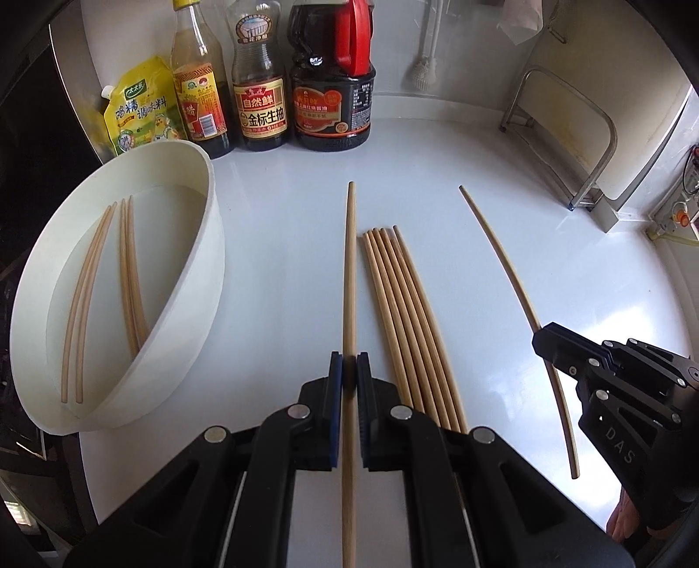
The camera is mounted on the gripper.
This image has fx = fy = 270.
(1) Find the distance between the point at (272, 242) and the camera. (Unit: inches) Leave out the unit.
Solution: 9.3
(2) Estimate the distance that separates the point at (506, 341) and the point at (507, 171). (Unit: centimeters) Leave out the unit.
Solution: 27.2
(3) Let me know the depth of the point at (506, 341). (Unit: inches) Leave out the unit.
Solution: 7.9
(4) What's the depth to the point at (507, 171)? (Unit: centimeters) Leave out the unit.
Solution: 31.9
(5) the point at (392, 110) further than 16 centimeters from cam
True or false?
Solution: true
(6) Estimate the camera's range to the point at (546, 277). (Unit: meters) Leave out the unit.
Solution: 0.235
